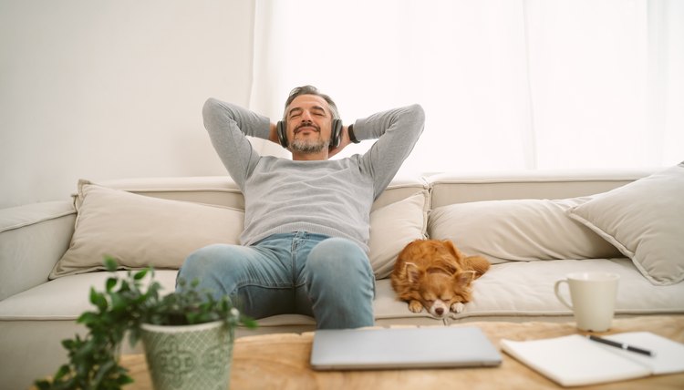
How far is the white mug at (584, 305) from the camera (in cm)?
92.6
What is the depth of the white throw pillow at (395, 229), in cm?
191.1
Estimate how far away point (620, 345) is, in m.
0.816
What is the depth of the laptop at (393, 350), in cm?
83.7
